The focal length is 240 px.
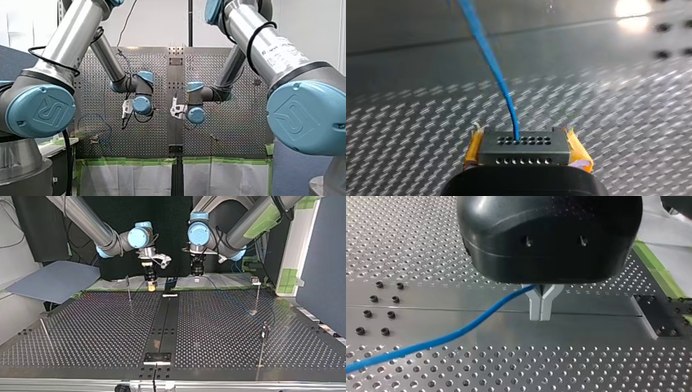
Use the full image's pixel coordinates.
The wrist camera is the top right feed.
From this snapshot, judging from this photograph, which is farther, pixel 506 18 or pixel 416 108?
pixel 416 108

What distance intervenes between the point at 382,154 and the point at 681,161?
39.7cm

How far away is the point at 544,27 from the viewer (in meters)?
0.268

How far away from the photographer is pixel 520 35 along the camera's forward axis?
272mm

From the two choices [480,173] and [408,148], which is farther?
[408,148]

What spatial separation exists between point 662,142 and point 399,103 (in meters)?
0.334

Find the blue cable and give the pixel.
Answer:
(498,78)

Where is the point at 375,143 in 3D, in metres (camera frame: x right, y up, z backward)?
(-0.192, -0.051, -0.328)

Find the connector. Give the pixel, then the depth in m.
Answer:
(524, 148), 0.120 m

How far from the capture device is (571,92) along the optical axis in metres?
0.294

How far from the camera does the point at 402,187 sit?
353mm

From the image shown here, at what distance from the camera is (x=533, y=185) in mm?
83

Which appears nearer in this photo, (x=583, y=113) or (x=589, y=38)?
(x=589, y=38)

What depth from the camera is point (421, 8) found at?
26.6cm

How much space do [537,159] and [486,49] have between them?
190 mm

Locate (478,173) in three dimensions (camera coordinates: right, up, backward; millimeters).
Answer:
(-15, -25, -89)

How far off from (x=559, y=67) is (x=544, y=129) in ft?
0.267

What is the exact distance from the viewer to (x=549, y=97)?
0.975 feet

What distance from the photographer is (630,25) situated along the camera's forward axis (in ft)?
0.870
